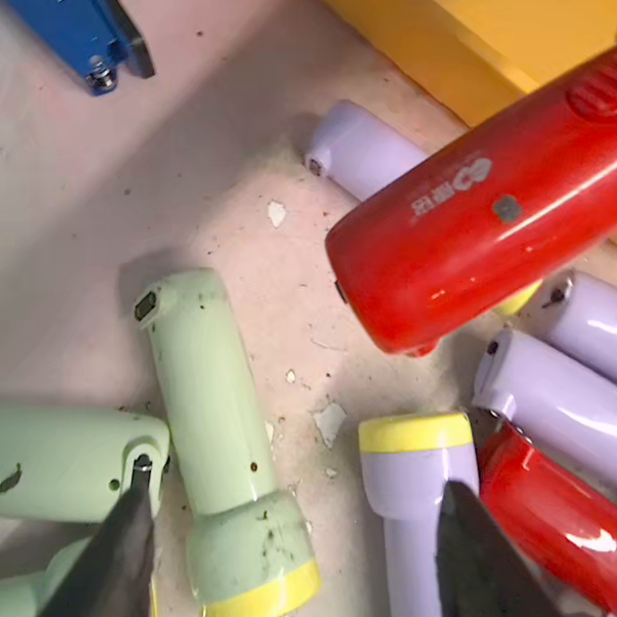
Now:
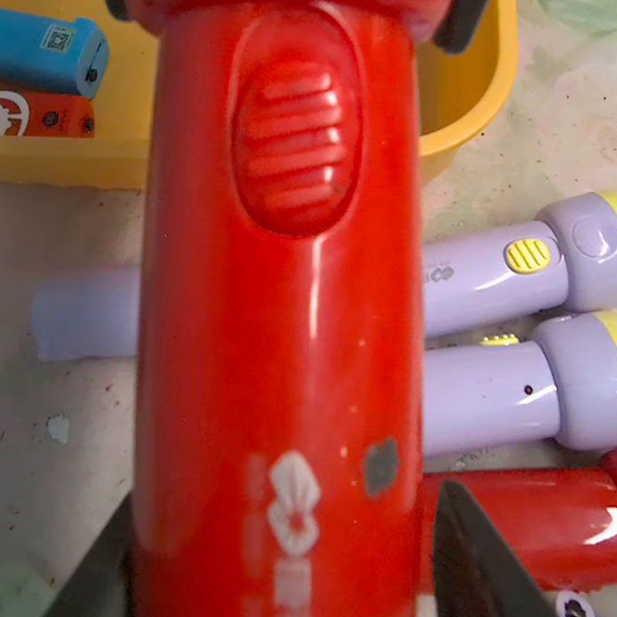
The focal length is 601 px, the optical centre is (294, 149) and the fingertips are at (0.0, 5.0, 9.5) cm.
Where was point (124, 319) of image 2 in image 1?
[377, 165]
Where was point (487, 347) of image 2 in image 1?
out of view
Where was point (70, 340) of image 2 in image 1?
[337, 157]
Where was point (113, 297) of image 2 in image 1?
[377, 145]
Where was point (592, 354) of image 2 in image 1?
out of view
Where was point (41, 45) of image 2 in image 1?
out of view
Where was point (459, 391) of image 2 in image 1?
out of view
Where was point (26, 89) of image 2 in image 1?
out of view
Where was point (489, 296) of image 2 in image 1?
out of view
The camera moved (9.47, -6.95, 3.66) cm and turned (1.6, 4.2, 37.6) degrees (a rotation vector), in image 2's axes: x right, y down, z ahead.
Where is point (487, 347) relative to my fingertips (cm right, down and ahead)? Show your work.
In image 1: out of view, so can't triangulate
Depth by eye: about 23.0 cm
Right of the camera: about 7.4 cm
Down from the camera: about 7.1 cm
Offset = (right, down, depth) - fingertips = (7.4, 7.1, 23.0) - (0.0, 5.0, 9.5) = (7.4, 2.1, 13.5) cm
Would closing now pinch that exact spot? no
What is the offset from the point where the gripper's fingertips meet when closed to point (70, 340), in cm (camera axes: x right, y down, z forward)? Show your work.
In image 1: (337, 157)
Lens distortion: small
With the camera's turn undone = (337, 157) rotated by (-1.6, -4.2, -37.6) degrees = (297, 159)
Disparity in x = 297 - 70 = 227 px
Pixels from centre = 297 - 294 = 3 px
Depth = (focal length * move right - pixels from centre * move ahead) / disparity = (601 * 9.47 - 3 * 3.66) / 227 = (5691.47 - 10.98) / 227 = 5680.49 / 227 = 25.0 cm
Right of the camera: about -9.3 cm
Down from the camera: about 7.4 cm
Offset = (right, down, depth) - fingertips = (-9.3, 7.4, 25.0) - (0.0, 5.0, 9.5) = (-9.3, 2.4, 15.5) cm
Would closing now pinch that exact spot? no
